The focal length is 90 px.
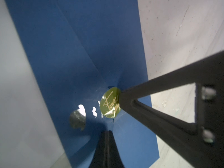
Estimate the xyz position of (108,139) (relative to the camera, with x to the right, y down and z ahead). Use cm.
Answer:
(-0.3, 4.4, 8.1)

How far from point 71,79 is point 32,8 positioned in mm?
50

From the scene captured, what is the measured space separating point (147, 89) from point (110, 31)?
0.197ft

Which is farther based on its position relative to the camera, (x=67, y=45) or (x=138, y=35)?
(x=138, y=35)

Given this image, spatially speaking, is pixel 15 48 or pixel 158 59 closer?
pixel 15 48

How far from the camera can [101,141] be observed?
79 mm

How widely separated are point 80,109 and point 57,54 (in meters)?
0.047

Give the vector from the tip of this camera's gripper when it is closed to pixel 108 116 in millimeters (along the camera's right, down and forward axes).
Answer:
(0, -18, 2)

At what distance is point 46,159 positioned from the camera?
3.00 inches

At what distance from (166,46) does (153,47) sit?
2.7 cm

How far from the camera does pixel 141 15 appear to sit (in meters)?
0.108

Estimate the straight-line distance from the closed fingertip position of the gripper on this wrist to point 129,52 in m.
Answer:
0.086

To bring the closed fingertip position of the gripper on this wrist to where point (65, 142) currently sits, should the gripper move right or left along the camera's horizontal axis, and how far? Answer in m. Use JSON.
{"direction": "left", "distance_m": 0.036}

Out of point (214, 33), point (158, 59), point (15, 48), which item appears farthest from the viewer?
point (214, 33)

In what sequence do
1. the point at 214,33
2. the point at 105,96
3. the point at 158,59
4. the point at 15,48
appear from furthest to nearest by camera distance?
the point at 214,33
the point at 158,59
the point at 105,96
the point at 15,48

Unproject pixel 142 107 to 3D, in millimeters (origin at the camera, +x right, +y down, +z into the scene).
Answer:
(27, 20, 88)

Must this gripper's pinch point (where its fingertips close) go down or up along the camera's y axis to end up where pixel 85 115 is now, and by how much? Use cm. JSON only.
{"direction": "up", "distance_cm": 2.2}

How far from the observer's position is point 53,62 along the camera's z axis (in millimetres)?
69

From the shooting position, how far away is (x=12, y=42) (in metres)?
0.057

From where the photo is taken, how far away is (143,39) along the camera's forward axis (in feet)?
0.369

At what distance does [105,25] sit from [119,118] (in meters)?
0.089

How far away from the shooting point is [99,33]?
0.274 feet

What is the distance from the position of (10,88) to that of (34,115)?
23 mm

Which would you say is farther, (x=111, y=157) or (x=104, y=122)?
(x=104, y=122)

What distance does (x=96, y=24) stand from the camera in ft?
0.266

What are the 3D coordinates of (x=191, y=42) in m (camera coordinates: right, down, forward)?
(0.133, -0.066, 0.164)

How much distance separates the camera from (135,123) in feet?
0.392
